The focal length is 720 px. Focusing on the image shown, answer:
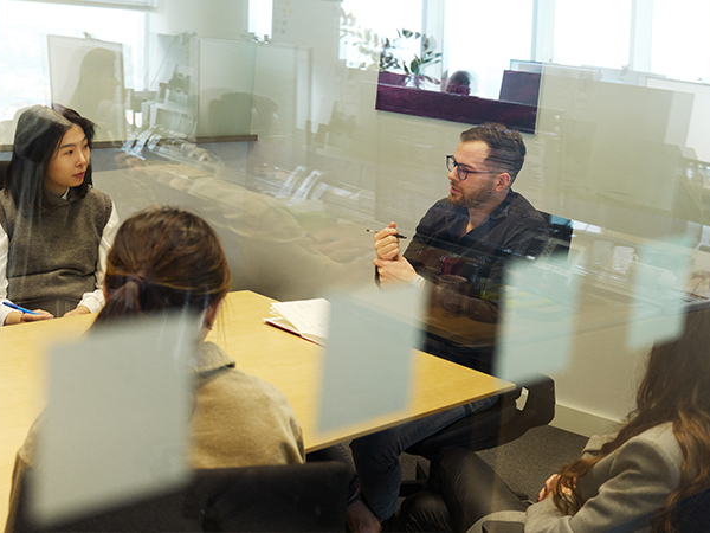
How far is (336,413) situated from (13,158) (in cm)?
89

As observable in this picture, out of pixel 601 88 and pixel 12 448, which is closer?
pixel 12 448

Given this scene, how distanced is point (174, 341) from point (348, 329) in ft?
2.64

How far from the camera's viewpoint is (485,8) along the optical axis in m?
1.91

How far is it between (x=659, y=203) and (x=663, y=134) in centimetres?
17

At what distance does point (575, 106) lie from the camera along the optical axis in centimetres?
184

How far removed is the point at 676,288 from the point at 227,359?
43.9 inches

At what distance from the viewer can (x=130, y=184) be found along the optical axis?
1.53 meters

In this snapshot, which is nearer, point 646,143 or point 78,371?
point 78,371

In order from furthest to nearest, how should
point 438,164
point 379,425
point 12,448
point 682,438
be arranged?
point 438,164 > point 379,425 > point 682,438 > point 12,448

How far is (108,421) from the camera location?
1.15 meters

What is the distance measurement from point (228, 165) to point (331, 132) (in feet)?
1.07

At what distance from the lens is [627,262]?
180 cm

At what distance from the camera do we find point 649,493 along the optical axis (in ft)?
4.51

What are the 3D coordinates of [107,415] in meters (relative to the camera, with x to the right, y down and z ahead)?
(-0.38, 0.23, 1.14)

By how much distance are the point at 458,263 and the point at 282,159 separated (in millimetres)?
565

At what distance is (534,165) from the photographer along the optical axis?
1907 millimetres

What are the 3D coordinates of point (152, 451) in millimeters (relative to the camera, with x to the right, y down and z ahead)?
(-327, 299, 1187)

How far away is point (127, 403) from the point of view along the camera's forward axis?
1.18 metres

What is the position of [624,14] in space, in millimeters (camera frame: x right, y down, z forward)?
(657, -614, 1743)

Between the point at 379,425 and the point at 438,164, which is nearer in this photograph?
the point at 379,425

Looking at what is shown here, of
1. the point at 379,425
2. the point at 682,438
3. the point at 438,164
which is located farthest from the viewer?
the point at 438,164

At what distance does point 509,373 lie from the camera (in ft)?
6.58
